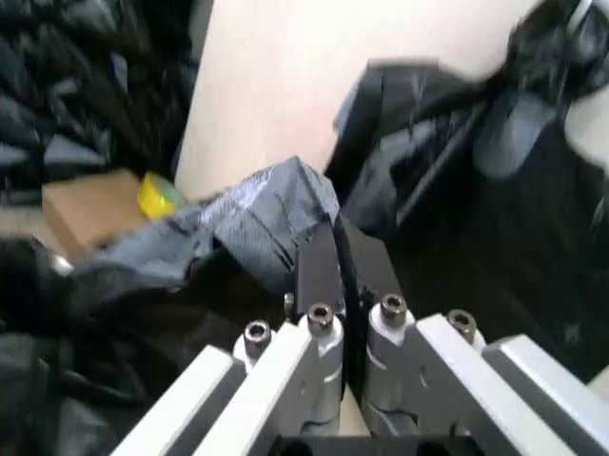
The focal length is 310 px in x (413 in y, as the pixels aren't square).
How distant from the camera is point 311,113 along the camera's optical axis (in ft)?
1.625

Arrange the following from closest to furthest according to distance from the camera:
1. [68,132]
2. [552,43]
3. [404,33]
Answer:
[552,43] → [404,33] → [68,132]

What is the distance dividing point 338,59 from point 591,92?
290 millimetres

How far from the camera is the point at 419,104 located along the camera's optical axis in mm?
288

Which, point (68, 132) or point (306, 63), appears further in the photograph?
point (68, 132)

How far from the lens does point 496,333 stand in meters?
0.286

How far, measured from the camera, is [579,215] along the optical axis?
25.3 cm

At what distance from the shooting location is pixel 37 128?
0.665 m

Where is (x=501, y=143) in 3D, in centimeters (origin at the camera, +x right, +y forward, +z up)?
(18.5, 28.2, 5.9)

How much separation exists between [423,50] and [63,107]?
2.434 feet

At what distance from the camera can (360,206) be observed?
0.323 metres

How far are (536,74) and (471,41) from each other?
83mm

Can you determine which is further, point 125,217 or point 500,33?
point 125,217

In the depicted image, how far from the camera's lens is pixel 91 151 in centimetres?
72.5

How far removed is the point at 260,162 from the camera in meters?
0.602

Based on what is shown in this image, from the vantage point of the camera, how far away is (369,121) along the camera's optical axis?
1.010 feet

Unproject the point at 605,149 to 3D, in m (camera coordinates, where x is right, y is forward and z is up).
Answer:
(0.263, 0.265, 0.052)

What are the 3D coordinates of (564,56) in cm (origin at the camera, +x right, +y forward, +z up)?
(22.3, 25.8, 11.0)

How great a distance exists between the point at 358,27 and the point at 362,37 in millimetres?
13

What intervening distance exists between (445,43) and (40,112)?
2.624 feet

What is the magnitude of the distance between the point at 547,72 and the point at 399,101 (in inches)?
4.89

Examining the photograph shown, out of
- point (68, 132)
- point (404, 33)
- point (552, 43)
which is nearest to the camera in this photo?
point (552, 43)

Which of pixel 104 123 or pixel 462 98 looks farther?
pixel 104 123
